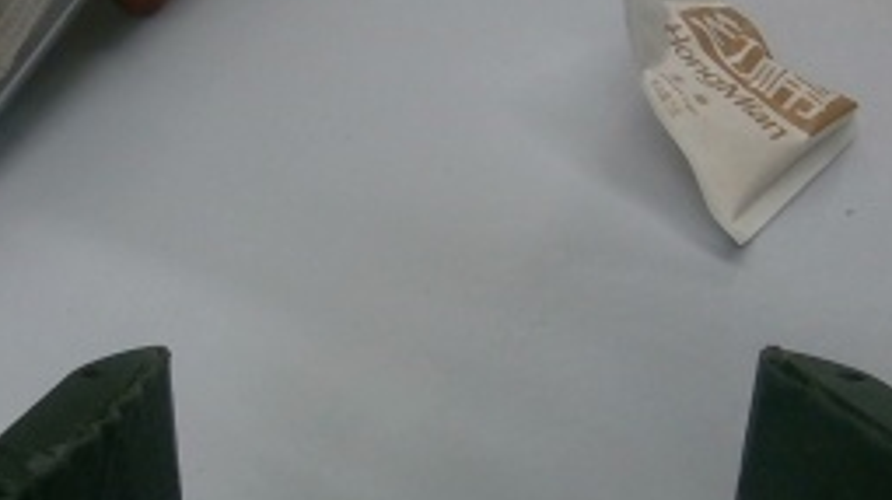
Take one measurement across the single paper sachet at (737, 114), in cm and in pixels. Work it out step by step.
Actual size ≈ 5.3 cm
Edges: (623, 0), (806, 183)
Size in pixels = √((806 - 623)² + (183 - 0)²) = 259 px
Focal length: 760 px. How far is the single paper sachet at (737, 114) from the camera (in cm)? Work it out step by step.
Distance = focal length · actual size / size in pixels = 760 · 5.3 / 259 = 15.6 cm
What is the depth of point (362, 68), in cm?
19.7
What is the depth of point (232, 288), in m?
0.161
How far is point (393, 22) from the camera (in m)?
0.206
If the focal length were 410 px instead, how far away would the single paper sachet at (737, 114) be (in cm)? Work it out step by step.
Distance = focal length · actual size / size in pixels = 410 · 5.3 / 259 = 8.4 cm
